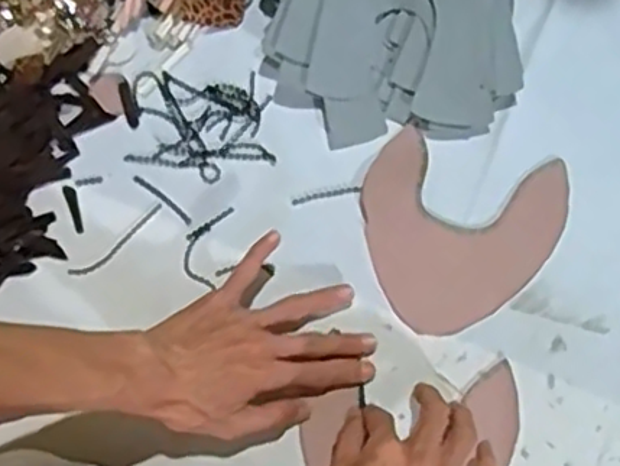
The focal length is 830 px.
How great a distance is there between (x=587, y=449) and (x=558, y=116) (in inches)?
10.68

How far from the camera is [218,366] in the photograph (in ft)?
1.912

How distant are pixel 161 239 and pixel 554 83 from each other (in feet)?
1.163

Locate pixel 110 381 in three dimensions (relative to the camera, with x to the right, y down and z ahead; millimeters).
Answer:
(-124, 92, 517)

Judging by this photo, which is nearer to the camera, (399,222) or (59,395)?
(59,395)

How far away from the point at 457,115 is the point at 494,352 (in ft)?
0.640

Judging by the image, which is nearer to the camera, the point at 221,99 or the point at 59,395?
the point at 59,395

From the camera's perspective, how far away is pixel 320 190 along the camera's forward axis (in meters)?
0.684

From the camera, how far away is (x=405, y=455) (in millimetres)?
545

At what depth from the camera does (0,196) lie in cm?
66.8

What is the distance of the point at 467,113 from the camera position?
2.222ft

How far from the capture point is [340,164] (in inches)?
27.09

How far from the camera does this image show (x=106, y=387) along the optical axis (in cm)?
51.4

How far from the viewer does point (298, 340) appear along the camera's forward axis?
630 mm

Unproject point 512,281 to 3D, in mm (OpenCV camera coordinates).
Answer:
(163, 39, 661)

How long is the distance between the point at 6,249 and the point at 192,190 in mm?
155

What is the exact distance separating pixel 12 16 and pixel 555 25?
45.9cm

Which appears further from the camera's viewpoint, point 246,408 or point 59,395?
point 246,408

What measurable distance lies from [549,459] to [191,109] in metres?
0.405

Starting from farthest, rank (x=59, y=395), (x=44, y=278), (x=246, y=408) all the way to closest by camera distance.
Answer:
(x=44, y=278)
(x=246, y=408)
(x=59, y=395)

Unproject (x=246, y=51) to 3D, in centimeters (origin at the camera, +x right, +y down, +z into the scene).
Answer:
(-5.5, -15.6, 71.2)

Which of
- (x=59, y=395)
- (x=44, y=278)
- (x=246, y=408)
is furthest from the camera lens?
(x=44, y=278)

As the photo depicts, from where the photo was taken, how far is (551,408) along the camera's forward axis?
2.107 feet
